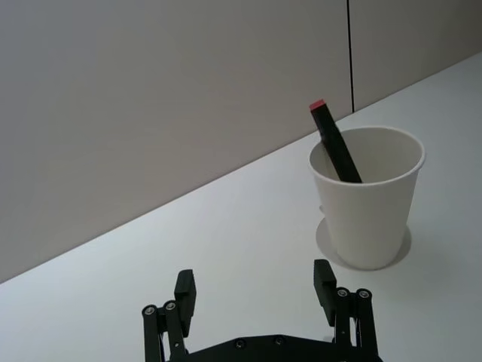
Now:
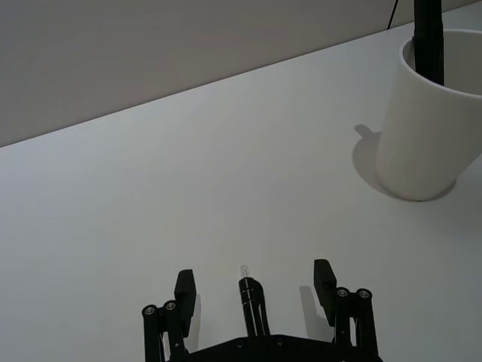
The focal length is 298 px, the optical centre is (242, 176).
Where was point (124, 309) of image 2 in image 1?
out of view
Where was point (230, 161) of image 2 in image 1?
[210, 256]
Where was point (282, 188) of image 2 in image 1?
[253, 275]
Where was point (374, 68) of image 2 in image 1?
hidden
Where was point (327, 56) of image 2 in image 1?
[297, 147]
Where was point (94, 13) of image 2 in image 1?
[98, 158]
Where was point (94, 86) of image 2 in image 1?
[104, 208]
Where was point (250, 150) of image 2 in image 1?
[227, 243]
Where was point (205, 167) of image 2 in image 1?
[190, 264]
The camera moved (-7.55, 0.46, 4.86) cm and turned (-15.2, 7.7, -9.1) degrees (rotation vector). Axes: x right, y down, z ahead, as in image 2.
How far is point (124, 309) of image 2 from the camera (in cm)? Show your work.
In image 1: out of view, so can't triangulate
Depth by eye: about 20.4 cm
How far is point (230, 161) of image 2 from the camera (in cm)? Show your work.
In image 1: (210, 256)
Lens distortion: small
With the camera's turn undone = (210, 256) rotated by (15.2, -7.7, 9.1) degrees = (164, 167)
Disparity in x = 164 - 230 = -66 px
Pixels from centre = 164 - 242 = -78 px
Depth = (focal length * move right - pixels from centre * move ahead) / disparity = (298 * (-7.55) - (-78) * 4.86) / (-66) = (-2249.9 - (-379.08)) / (-66) = -1870.82 / (-66) = 28.3 cm
